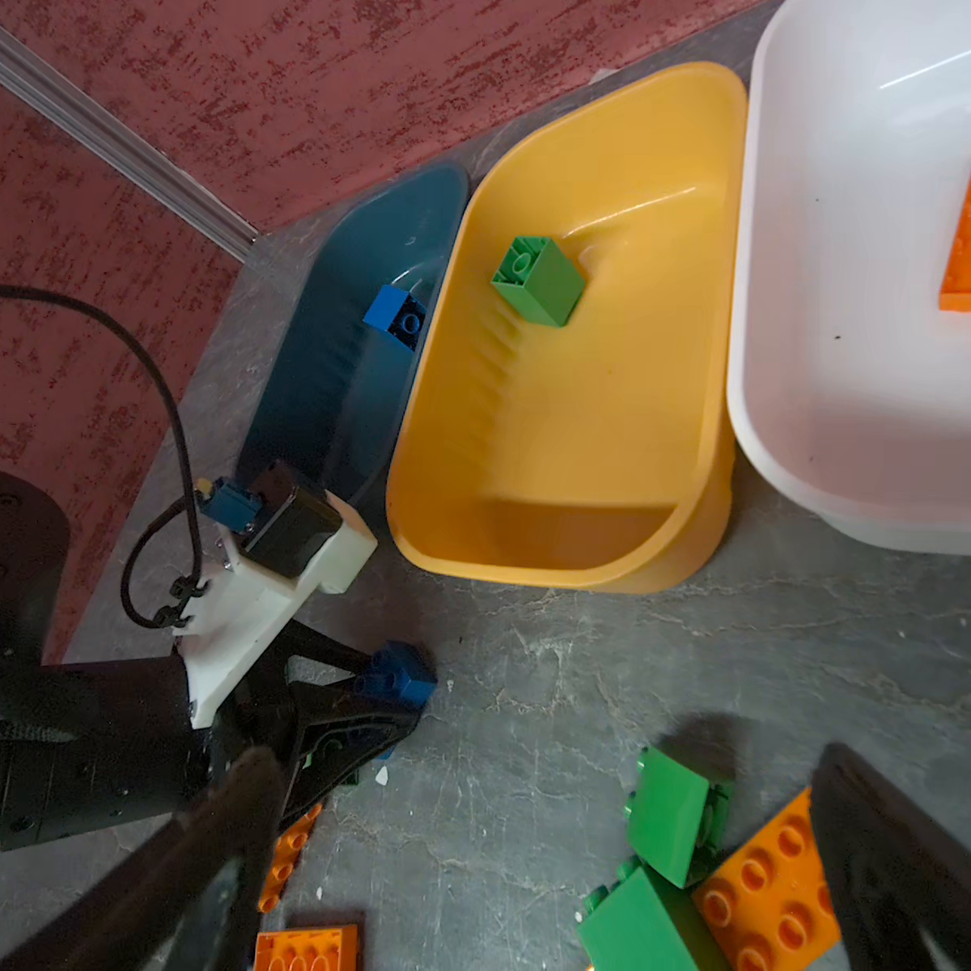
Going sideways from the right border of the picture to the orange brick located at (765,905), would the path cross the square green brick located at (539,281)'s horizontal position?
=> No.
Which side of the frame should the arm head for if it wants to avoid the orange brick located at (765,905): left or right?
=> Left.
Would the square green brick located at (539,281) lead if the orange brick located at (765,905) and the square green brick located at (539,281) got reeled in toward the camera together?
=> No.
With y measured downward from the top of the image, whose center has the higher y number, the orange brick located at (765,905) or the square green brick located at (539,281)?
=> The orange brick.
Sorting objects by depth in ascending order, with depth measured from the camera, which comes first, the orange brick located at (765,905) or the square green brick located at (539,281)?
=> The orange brick.
